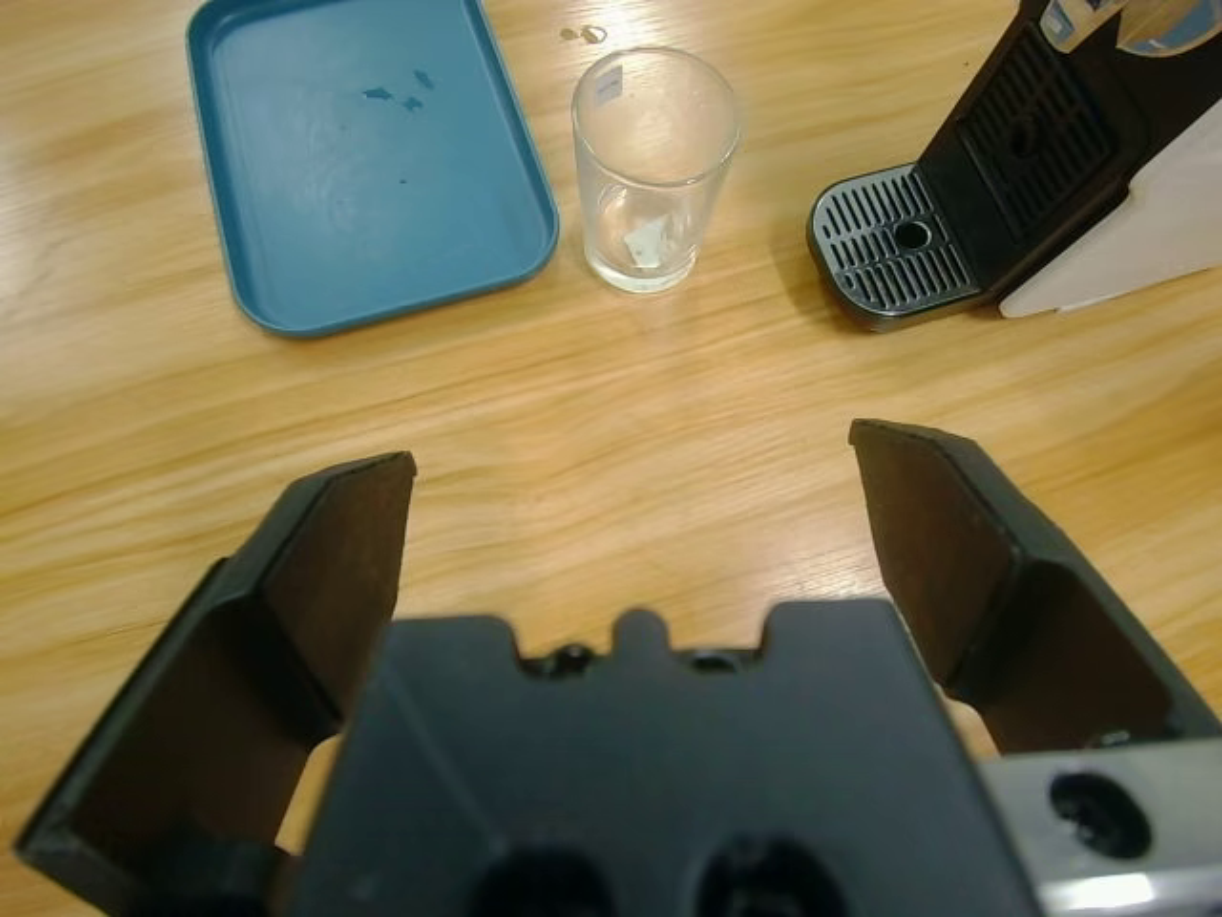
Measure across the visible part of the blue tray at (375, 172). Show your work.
Physical span ≈ 17.0 cm
Opposite edges: (210, 181), (516, 105)
Span in pixels = sqrt((516 - 210)^2 + (181 - 105)^2) = 315 px
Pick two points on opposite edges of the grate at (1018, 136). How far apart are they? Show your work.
Physical span ≈ 5.7 cm
Opposite edges: (975, 164), (1085, 94)
Span in pixels = sqrt((1085 - 975)^2 + (164 - 94)^2) = 130 px
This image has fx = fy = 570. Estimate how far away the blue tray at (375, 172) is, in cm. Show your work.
Distance from the camera = focal length * physical span / span in pixels = 570 * 17.0 / 315 = 30.8 cm
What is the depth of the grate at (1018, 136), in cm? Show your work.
Distance from the camera = focal length * physical span / span in pixels = 570 * 5.7 / 130 = 25.0 cm
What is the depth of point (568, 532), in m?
0.280
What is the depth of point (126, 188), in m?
0.305
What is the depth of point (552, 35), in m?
0.346
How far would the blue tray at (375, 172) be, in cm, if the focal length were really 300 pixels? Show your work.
Distance from the camera = focal length * physical span / span in pixels = 300 * 17.0 / 315 = 16.2 cm
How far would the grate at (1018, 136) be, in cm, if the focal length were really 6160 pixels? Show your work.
Distance from the camera = focal length * physical span / span in pixels = 6160 * 5.7 / 130 = 270.1 cm
